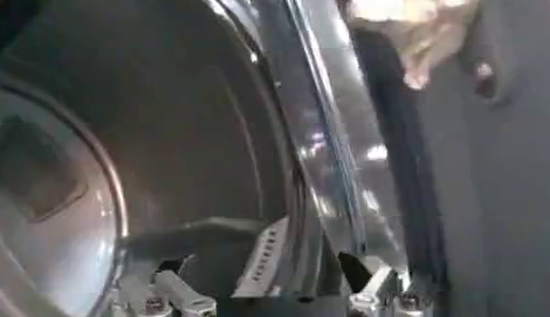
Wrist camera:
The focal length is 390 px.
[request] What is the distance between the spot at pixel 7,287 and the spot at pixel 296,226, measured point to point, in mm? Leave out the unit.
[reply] 385
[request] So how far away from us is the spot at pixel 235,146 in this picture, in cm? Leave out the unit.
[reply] 74.4
